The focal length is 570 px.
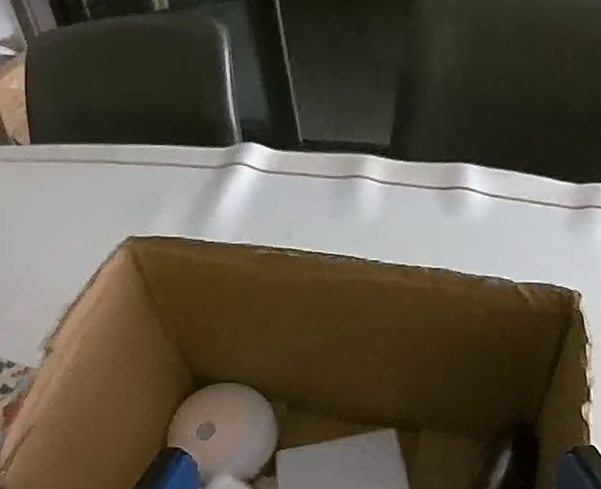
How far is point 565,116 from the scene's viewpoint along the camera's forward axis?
603mm

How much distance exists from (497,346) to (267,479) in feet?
0.537

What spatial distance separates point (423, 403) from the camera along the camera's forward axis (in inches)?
12.15

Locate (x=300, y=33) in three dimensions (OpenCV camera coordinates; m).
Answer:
(-0.018, -0.958, 2.449)

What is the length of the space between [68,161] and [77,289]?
0.233m

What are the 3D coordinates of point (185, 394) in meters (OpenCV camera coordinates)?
(-0.079, 0.099, 0.367)

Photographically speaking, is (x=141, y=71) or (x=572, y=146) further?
(x=141, y=71)

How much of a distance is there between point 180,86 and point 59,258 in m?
0.245

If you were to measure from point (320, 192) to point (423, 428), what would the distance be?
0.263m

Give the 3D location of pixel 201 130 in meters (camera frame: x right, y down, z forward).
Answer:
(-0.118, -0.134, 0.651)

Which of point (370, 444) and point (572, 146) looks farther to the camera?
point (572, 146)

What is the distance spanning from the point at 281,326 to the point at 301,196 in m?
0.248

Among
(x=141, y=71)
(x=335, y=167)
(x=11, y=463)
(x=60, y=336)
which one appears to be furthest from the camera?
(x=141, y=71)

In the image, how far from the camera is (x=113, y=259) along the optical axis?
11.28 inches

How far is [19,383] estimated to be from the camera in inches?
17.00

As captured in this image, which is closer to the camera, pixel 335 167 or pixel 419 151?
pixel 335 167

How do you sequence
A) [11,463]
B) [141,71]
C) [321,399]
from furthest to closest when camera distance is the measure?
1. [141,71]
2. [321,399]
3. [11,463]

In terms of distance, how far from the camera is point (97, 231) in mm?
551

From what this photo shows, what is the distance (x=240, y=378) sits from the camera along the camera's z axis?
355mm

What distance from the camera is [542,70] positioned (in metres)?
0.595

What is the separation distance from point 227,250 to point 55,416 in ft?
0.385

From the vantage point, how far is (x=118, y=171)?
2.036ft

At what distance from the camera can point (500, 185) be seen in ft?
1.627
